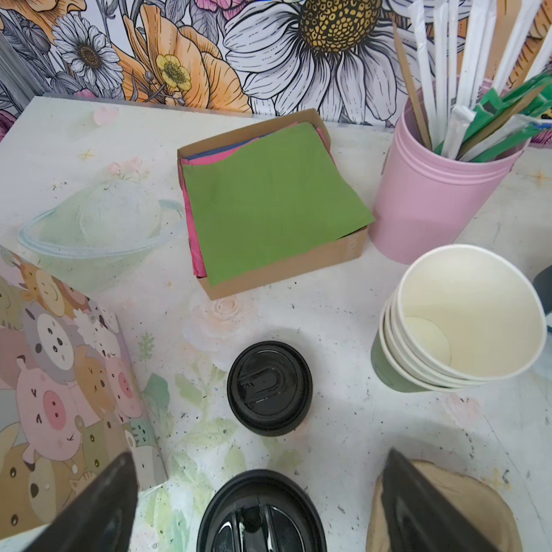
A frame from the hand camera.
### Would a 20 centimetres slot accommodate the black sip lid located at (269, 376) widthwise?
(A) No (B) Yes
(B) Yes

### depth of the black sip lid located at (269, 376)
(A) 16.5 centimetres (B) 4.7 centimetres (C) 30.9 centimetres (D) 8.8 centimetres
(C) 30.9 centimetres

